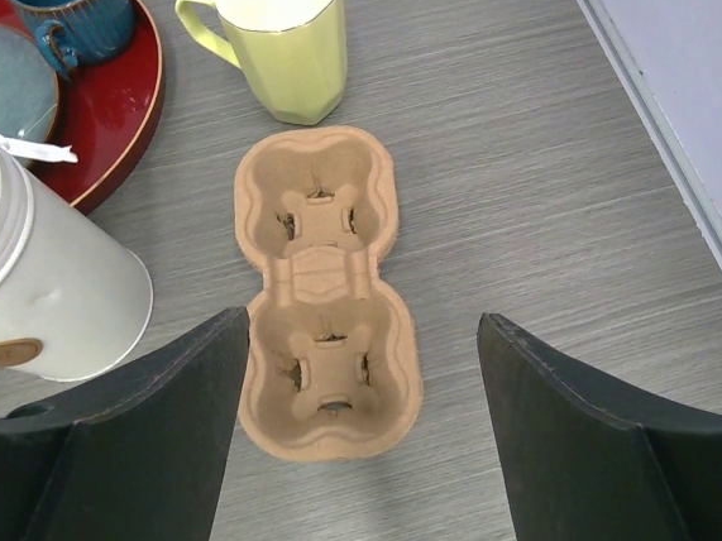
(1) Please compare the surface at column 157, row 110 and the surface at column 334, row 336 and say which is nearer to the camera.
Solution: The surface at column 334, row 336
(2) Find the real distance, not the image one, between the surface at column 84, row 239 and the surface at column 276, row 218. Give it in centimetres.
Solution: Roughly 11.8 cm
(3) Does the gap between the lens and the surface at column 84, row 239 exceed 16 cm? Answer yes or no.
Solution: Yes
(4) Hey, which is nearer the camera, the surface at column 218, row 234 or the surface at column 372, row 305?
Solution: The surface at column 372, row 305
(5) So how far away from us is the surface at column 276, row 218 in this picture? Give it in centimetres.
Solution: Roughly 34.3 cm
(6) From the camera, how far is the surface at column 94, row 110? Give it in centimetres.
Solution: Roughly 42.2 cm
